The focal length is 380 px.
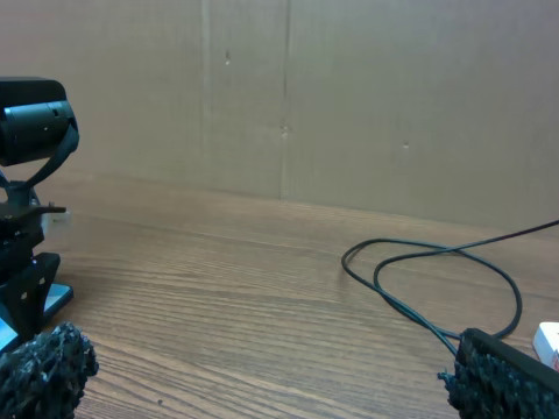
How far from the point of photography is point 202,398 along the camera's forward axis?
29.2 cm

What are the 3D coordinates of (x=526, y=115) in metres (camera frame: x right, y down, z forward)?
(0.336, -0.127, 0.512)

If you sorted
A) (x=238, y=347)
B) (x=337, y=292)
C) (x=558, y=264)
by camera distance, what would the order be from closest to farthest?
(x=238, y=347) < (x=337, y=292) < (x=558, y=264)

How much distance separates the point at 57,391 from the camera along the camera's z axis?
8.2cm

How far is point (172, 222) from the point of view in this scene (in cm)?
56.4

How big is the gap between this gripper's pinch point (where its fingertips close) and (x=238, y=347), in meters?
0.266

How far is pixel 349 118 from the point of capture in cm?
57.8

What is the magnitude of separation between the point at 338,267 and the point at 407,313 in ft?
0.340

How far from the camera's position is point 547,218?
551 mm

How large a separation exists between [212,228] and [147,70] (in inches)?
12.15

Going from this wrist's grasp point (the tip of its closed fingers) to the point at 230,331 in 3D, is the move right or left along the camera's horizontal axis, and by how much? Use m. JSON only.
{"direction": "left", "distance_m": 0.046}

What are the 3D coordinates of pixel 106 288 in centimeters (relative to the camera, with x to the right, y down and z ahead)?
(-19.1, 8.7, 41.5)

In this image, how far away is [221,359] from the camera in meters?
0.329

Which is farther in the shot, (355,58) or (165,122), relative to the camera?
(165,122)

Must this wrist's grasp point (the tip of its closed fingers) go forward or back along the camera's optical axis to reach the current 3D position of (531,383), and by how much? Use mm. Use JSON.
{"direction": "back", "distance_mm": 26}

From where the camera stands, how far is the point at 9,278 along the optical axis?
0.290 metres

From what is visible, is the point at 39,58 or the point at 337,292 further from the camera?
the point at 39,58

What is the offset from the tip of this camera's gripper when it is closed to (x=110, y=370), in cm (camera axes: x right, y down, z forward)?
(-14.1, 10.1, 21.9)

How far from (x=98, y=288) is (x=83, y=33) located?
0.480 m

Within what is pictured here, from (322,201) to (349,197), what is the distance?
0.048 metres

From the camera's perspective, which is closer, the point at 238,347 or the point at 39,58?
the point at 238,347

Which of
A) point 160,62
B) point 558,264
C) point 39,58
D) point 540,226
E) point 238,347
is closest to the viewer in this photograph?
point 238,347

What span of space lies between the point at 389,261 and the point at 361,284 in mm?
67

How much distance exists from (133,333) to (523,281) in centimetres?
43.5

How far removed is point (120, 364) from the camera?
0.320m

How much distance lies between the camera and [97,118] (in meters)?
0.703

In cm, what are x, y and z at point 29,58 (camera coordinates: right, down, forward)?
(-47.0, -28.4, 69.7)
